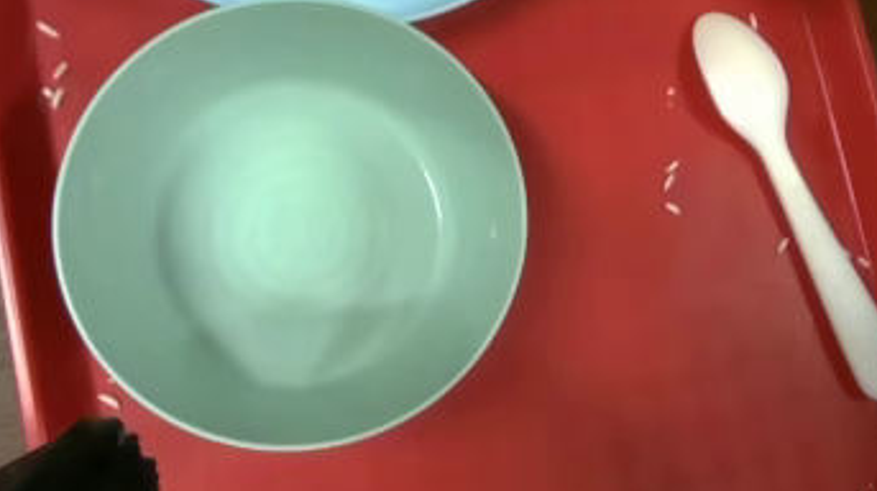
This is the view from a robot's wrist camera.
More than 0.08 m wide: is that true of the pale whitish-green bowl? Yes.
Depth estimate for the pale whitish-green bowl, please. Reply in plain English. The pale whitish-green bowl lies at roughly 0.258 m from the camera.
